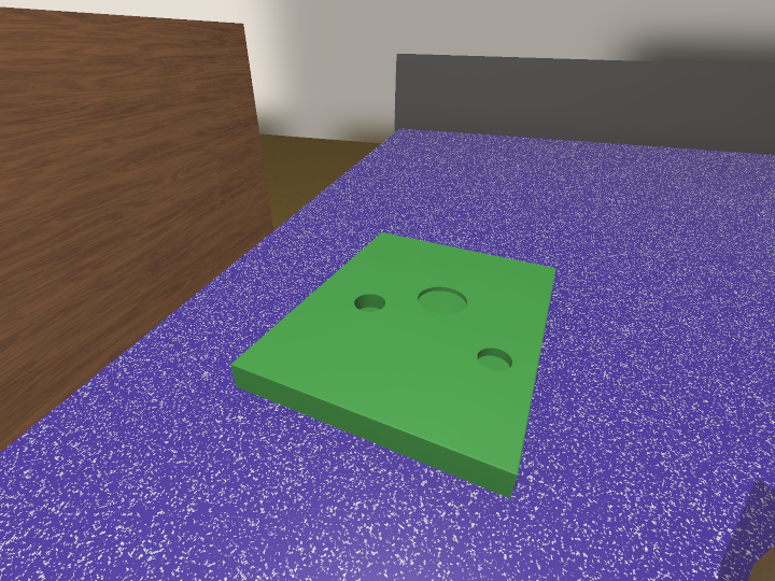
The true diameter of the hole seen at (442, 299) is 0.03 m.
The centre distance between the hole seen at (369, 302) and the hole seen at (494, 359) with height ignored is 0.09 m.
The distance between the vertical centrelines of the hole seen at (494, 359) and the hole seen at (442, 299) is 0.06 m.
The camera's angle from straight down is 57°.
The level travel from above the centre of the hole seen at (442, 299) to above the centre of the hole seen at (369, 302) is 0.05 m.
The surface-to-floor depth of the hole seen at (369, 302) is 0.01 m.
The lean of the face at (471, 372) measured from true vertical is 90°.
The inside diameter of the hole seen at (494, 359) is 0.02 m.
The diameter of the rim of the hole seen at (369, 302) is 0.02 m.
